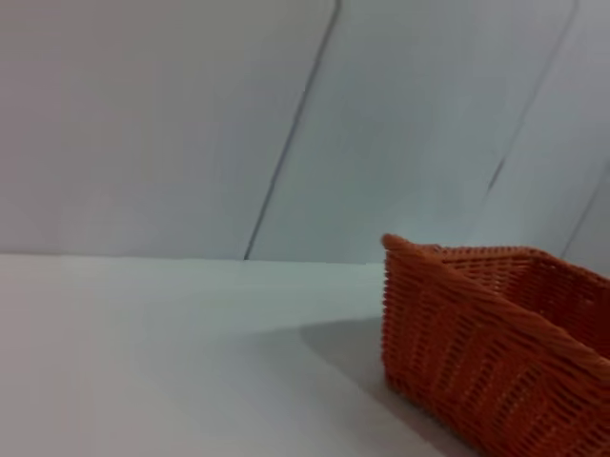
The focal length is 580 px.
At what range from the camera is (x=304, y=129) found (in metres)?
0.541

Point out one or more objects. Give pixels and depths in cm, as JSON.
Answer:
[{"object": "orange basket", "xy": [487, 332], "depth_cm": 36.3}]

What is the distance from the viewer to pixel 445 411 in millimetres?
411

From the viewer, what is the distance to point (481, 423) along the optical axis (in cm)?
38.5

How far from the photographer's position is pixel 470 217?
0.772 m

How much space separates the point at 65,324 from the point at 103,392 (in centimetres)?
7.3

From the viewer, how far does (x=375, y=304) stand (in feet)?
1.994

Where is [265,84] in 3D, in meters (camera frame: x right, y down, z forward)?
(-0.028, -0.125, 0.494)

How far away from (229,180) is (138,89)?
0.392 ft

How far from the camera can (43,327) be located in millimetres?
373

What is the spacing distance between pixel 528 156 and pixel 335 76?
0.368 m

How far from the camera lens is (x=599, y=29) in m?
0.728

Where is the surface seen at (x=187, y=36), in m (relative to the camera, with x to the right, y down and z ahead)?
(-0.083, -0.146, 0.438)

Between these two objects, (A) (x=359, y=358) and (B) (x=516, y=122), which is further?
(B) (x=516, y=122)

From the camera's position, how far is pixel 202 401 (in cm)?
35.5

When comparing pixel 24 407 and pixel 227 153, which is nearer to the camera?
pixel 24 407

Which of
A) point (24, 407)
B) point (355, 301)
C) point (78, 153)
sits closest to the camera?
point (24, 407)

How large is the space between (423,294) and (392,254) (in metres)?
0.037
